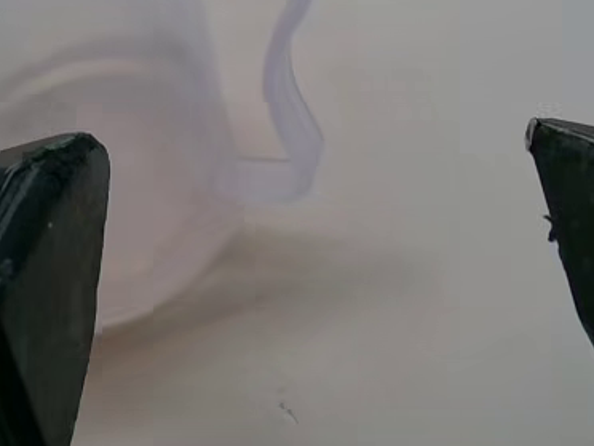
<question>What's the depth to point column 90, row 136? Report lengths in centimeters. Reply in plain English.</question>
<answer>Point column 90, row 136 has a depth from the camera of 8.9 centimeters.</answer>
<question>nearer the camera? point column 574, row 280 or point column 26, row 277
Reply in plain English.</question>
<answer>Between point column 574, row 280 and point column 26, row 277, the one more in the foreground is point column 26, row 277.</answer>
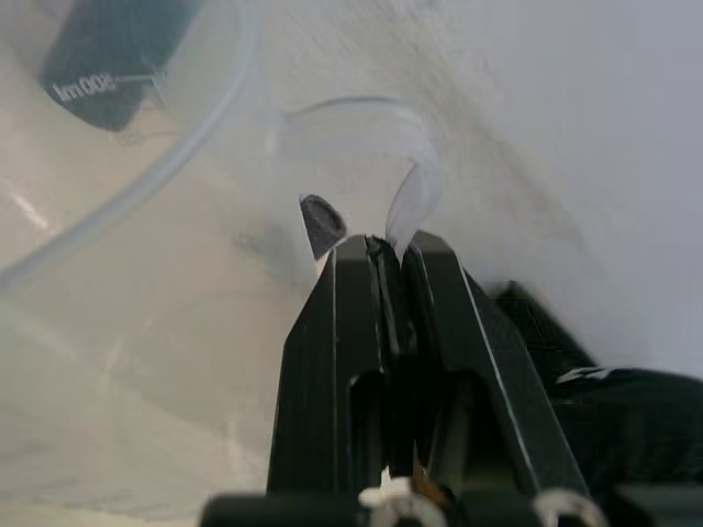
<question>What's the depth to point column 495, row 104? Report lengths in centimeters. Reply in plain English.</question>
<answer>Point column 495, row 104 has a depth from the camera of 47.9 centimeters.</answer>
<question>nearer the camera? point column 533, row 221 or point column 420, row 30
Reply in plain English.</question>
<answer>Between point column 533, row 221 and point column 420, row 30, the one more in the foreground is point column 420, row 30.</answer>
